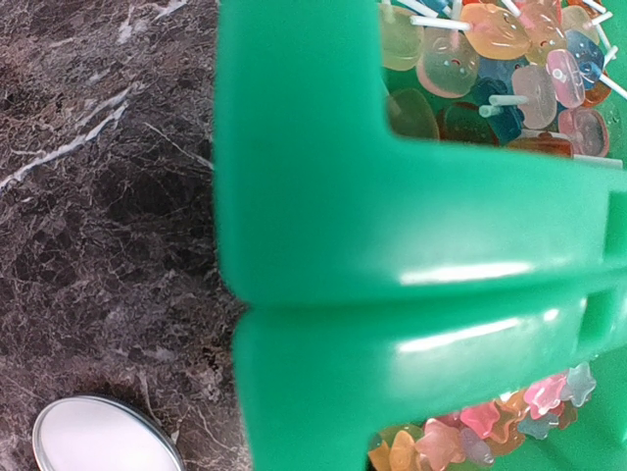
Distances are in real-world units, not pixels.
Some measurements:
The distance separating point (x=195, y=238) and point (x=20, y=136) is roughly 4.6 inches.
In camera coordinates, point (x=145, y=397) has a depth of 5.3 inches.
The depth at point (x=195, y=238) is 5.7 inches.
